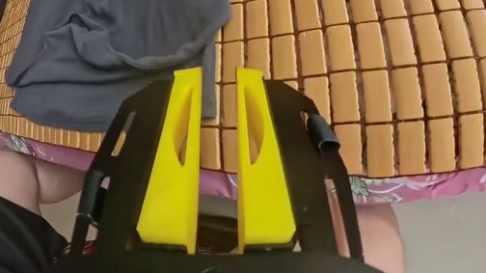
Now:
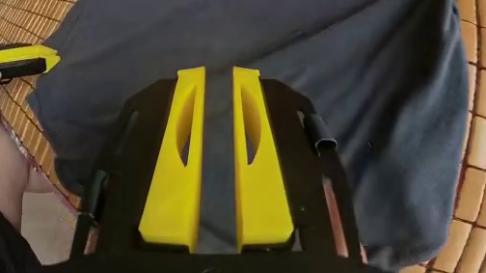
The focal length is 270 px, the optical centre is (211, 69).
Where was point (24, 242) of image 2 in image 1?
[46, 223]
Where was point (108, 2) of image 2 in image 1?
[44, 13]
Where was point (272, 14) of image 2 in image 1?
out of view
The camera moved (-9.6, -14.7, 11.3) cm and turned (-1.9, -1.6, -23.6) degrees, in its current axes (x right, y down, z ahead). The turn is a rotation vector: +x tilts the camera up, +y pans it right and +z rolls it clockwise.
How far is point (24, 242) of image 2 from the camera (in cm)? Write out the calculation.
In image 1: (46, 223)
Lens distortion: too large to triangulate
Depth ≈ 31.3 cm
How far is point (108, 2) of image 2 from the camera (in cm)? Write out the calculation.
In image 1: (44, 13)
Lens distortion: too large to triangulate
Depth ≈ 34.4 cm
